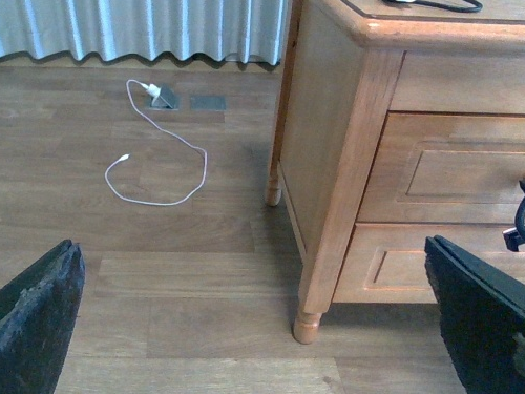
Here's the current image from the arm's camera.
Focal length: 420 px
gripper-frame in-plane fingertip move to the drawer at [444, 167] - right 25.6 centimetres, down 16.1 centimetres
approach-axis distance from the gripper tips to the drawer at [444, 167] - 32.9 centimetres
